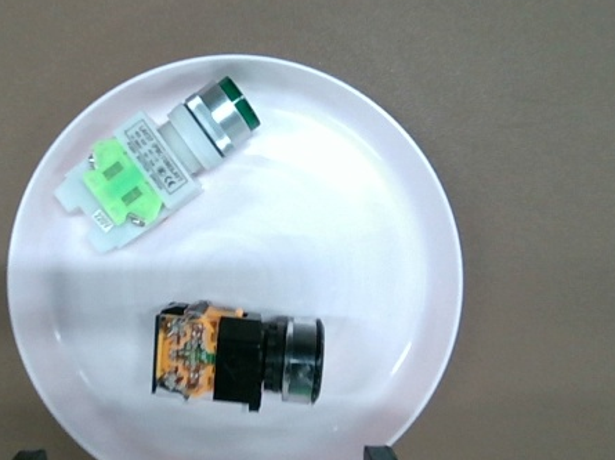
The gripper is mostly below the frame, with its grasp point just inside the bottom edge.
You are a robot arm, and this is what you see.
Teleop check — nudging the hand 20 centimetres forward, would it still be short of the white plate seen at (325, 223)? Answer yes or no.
no

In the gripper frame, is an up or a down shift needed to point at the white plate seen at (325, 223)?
It's up.

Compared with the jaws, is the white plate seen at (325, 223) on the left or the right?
Right for the white plate seen at (325, 223).

